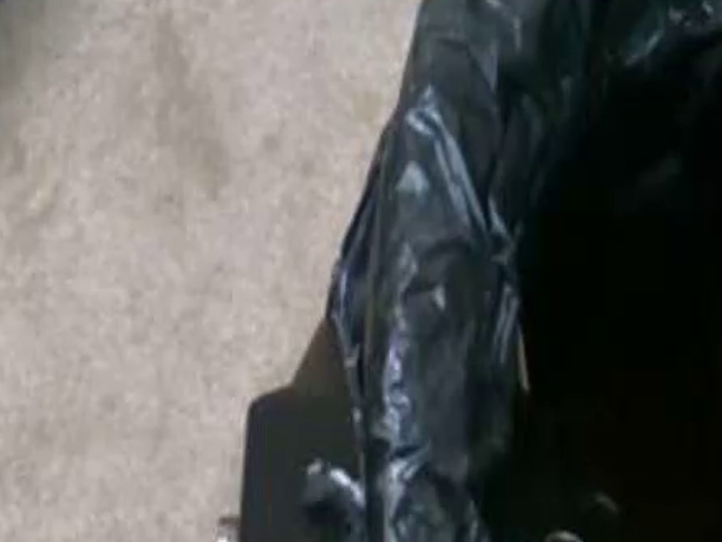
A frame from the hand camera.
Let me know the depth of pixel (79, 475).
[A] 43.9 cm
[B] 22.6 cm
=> A
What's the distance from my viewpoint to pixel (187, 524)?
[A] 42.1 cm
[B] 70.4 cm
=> A
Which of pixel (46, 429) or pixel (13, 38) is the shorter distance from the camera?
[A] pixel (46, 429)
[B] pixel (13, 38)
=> A
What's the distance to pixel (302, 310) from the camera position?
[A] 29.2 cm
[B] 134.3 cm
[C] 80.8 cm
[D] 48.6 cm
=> D
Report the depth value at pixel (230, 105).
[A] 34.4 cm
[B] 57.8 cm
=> B
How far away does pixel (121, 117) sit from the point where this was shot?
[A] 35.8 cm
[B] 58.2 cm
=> B
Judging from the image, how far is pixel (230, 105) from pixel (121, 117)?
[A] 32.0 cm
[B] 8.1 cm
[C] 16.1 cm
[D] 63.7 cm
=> B
